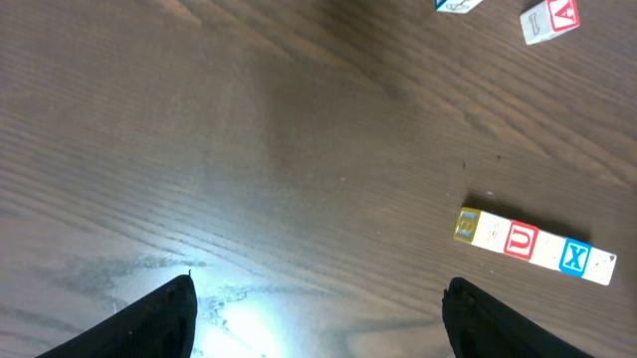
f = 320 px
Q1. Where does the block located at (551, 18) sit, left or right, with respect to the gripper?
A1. Easy: right.

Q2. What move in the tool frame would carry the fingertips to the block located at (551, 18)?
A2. You'd move 201 mm to the right, 76 mm up and 242 mm forward.

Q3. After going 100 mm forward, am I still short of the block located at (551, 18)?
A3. Yes

